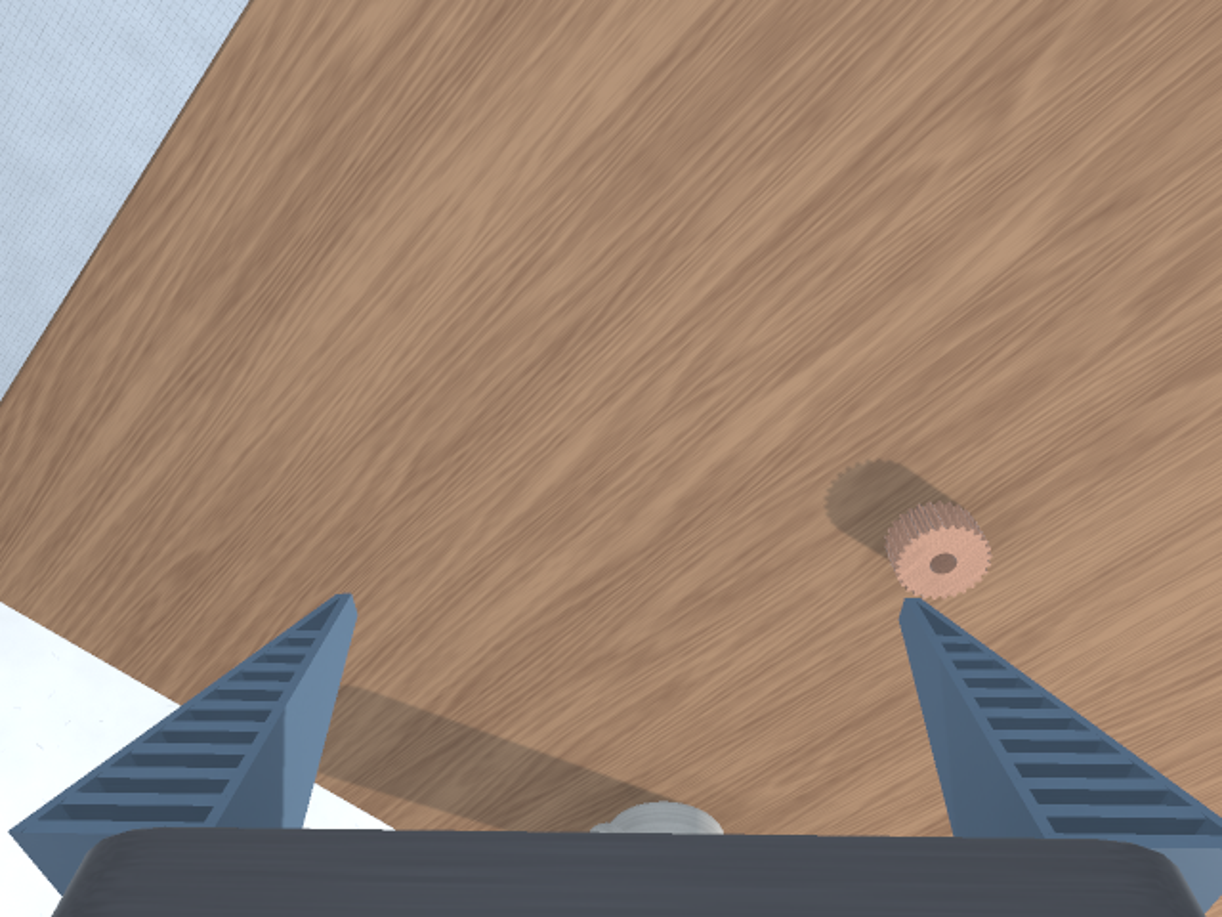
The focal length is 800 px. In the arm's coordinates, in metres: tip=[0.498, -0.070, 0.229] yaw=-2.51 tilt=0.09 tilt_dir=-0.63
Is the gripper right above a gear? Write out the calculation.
Gear: pixel (942, 537)
Where the gripper would land: (641, 277)
Error right in the image ≈ 0.135 m
Error up in the image ≈ -0.111 m
Image right, in the arm's axes = (cos(yaw), sin(yaw)) = (cos(-2.51), sin(-2.51)) = (-0.807, -0.590)
Image up, in the arm's axes = (-sin(yaw), cos(yaw)) = (0.590, -0.807)
Move = error right × image right + error up × image up = 0.135 × (-0.807, -0.590) + (-0.111) × (0.590, -0.807) = (-0.174, 0.010) m
Goal = tip + move = (0.498, -0.070) + (-0.174, 0.010) = (0.324, -0.060) m
Distance to move = √((-0.174)² + 0.010²) = 0.174 m
Lined up (within 0.02 m)? 0.174 ≥ 0.02, so no
